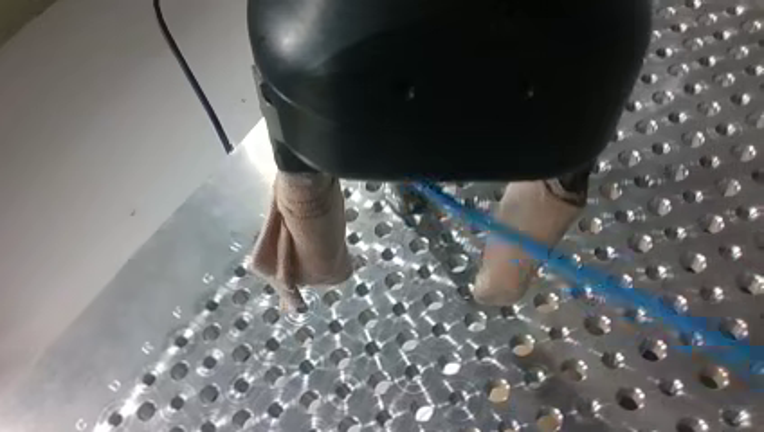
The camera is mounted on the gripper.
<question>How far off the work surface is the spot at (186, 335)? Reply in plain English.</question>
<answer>Measured up from the work surface, the spot at (186, 335) is at 0.0 centimeters.</answer>
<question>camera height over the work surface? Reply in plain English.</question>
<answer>The lens's height over the work surface is 20.0 centimeters.</answer>
